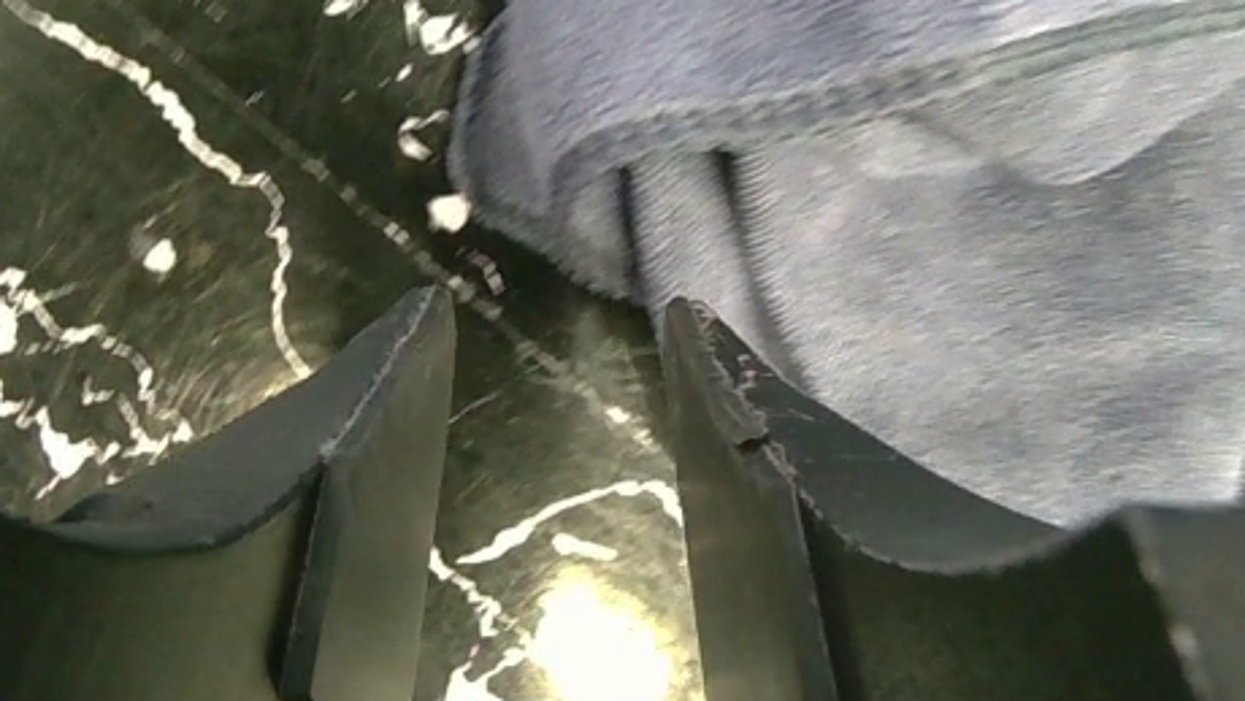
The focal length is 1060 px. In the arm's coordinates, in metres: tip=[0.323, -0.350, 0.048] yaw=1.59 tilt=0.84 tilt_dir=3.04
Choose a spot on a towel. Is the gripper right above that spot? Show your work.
Towel: at (962, 28)
Where the gripper would land: (535, 299)
Gap right in the picture ≈ 0.045 m
Gap up in the picture ≈ 0.040 m
Picture right, in the arm's axes = (cos(yaw), sin(yaw)) = (cos(1.59), sin(1.59)) = (-0.019, 1.000)
Picture up, in the arm's axes = (-sin(yaw), cos(yaw)) = (-1.000, -0.019)
Move = gap right × picture right + gap up × picture up = 0.045 × (-0.019, 1.000) + 0.040 × (-1.000, -0.019) = (-0.041, 0.044) m
Target = tip + move = (0.323, -0.350) + (-0.041, 0.044) = (0.282, -0.306) m
Length of the move = √((-0.041)² + 0.044²) = 0.060 m
Lined up (within 0.02 m)? 0.060 ≥ 0.02, so no
